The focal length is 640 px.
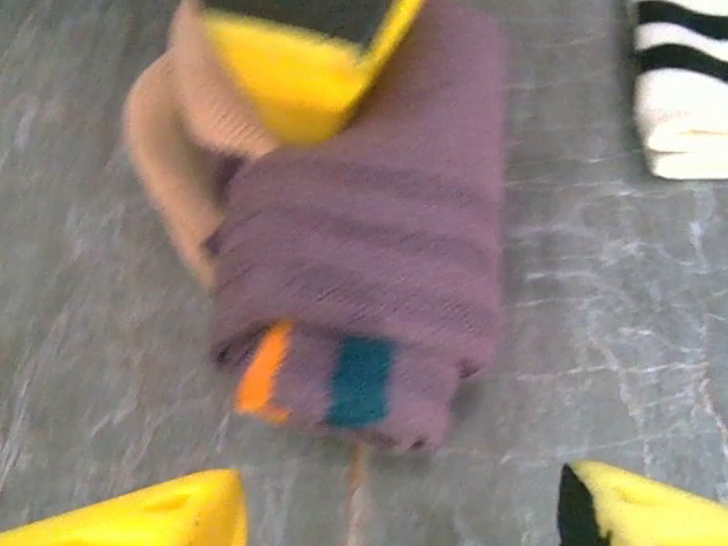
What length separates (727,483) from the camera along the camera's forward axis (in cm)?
13.8

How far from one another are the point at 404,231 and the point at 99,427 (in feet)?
0.30

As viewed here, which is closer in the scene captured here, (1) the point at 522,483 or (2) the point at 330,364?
(2) the point at 330,364

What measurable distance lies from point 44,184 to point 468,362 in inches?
5.46

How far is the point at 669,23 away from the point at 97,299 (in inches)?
6.95

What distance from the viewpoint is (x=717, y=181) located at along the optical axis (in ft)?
0.55

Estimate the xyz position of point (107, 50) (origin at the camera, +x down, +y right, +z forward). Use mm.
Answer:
(-73, -84, 209)

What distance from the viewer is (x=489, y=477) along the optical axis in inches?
5.67

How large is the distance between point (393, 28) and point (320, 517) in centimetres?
10.6

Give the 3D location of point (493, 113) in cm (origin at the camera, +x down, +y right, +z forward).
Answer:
(-3.5, 2.9, 14.0)

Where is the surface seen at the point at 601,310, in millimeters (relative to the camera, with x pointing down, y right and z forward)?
(10, 60, 157)

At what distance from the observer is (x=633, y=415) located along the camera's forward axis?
146mm

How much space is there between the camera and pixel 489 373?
154 mm

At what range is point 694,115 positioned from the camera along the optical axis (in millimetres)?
162

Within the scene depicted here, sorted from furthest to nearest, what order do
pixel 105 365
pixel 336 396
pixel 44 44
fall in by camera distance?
pixel 44 44
pixel 105 365
pixel 336 396

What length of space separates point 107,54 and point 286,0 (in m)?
0.12

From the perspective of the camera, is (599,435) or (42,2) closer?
(599,435)

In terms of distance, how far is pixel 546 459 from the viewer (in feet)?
0.47

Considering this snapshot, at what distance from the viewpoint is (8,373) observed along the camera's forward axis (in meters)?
0.17

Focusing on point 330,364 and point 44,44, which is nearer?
point 330,364

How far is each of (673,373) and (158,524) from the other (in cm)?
12.3

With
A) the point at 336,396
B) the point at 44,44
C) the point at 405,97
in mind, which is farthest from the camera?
the point at 44,44

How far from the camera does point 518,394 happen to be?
0.495ft
